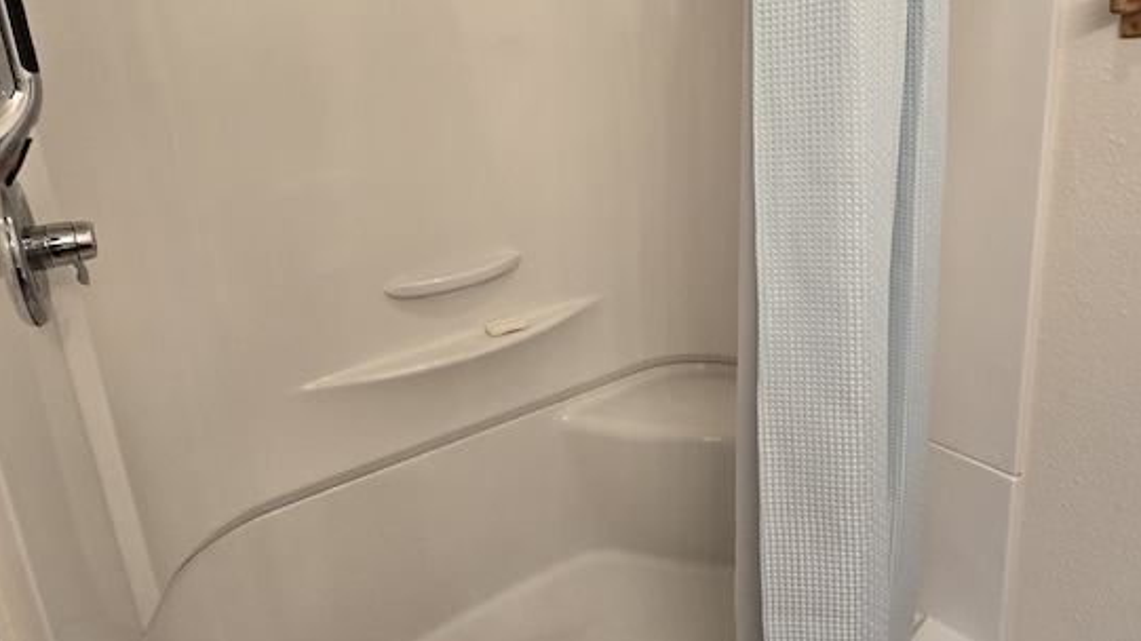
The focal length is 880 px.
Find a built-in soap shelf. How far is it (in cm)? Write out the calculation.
Position in the image: (456, 346)
Opposite edges: (300, 389), (600, 300)
Apparent size = sqrt((600 - 300)**2 + (389 - 300)**2) = 313 px
Real size ~ 49.0 cm
Depth = focal length * real size / apparent size = 880 * 49.0 / 313 = 137.8 cm
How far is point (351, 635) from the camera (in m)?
1.27
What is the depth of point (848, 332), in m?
0.84
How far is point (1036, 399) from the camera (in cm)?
113.5
